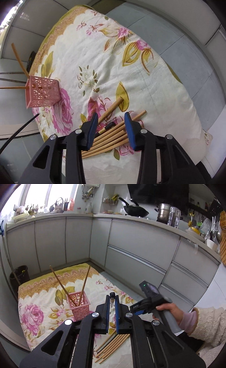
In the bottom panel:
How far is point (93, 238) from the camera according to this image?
1.17 m

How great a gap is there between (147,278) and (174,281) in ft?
0.86

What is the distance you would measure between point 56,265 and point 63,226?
52.8 centimetres

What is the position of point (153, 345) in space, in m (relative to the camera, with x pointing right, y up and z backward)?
(0.032, -0.055, -0.048)

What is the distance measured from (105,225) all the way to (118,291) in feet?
2.73

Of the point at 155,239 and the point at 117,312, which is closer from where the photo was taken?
the point at 117,312

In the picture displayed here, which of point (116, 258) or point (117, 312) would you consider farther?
point (116, 258)

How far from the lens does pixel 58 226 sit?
29.55 inches

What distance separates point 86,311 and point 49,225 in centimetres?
100.4

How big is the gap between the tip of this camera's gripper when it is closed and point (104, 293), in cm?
35.9

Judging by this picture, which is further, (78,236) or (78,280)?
(78,236)

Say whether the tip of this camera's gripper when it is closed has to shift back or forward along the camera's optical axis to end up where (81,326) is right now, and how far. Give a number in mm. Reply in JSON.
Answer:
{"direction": "back", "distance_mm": 69}

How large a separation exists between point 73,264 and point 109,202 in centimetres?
127.7

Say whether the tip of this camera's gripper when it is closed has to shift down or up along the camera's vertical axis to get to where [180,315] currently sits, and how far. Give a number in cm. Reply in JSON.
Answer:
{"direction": "down", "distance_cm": 8.0}

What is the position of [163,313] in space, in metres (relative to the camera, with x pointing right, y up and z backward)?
(0.151, -0.108, -0.210)

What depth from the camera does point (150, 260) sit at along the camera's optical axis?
2.364 feet

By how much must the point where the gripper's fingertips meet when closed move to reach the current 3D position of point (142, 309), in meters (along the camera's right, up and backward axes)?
(0.096, -0.070, -0.124)

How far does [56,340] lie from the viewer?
44mm

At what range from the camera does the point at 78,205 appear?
3.690 ft

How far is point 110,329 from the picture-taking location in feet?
1.02

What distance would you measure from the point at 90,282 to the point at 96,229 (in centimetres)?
86.9

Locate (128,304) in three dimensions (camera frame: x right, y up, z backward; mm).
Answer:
(82, -146, -438)

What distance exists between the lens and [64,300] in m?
0.38

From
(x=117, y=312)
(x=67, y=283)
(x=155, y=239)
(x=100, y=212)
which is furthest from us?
(x=100, y=212)

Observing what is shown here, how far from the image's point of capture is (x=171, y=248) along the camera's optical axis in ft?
1.81

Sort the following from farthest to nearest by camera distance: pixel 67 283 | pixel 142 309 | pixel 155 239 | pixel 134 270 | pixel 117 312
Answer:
1. pixel 134 270
2. pixel 155 239
3. pixel 67 283
4. pixel 142 309
5. pixel 117 312

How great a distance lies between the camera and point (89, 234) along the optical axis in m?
1.15
